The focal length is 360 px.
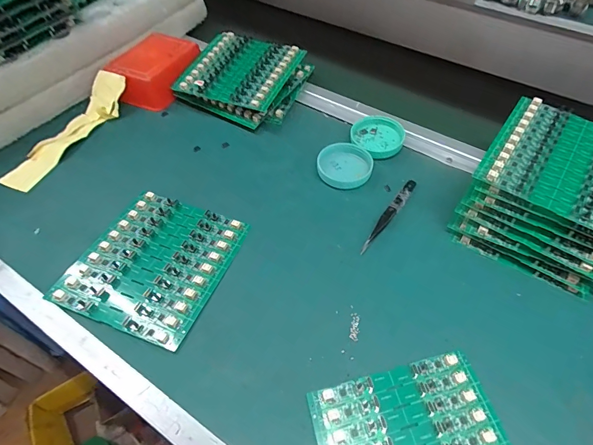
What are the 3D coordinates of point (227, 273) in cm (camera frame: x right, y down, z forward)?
(-6.4, 4.8, 35.0)

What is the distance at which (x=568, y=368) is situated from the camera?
28.0 cm

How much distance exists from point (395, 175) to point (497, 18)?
32.4 centimetres

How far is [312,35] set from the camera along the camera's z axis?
69.6cm

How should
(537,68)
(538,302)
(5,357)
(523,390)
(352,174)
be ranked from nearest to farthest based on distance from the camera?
(523,390)
(538,302)
(352,174)
(537,68)
(5,357)

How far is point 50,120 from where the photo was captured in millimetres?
505

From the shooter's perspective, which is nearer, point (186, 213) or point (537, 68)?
point (186, 213)

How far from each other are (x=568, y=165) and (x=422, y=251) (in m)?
0.155

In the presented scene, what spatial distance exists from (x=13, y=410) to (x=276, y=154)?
3.511 ft

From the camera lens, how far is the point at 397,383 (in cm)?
27.8

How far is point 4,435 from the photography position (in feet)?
3.184

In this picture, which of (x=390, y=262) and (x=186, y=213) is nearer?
(x=390, y=262)

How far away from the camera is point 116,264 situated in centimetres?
35.4

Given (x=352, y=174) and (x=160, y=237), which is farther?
(x=352, y=174)

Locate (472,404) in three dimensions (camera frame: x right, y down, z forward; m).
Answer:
(0.136, 0.140, 0.266)

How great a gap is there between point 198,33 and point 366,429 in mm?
665

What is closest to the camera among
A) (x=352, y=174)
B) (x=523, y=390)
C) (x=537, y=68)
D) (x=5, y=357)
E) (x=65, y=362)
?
(x=523, y=390)

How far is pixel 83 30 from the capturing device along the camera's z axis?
533mm

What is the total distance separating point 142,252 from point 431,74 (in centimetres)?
55.5

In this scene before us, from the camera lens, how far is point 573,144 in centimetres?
32.9

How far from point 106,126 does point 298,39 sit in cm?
38.6

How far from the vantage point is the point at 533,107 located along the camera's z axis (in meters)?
0.355

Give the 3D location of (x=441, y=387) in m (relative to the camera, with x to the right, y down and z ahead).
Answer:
(0.115, 0.130, 0.274)
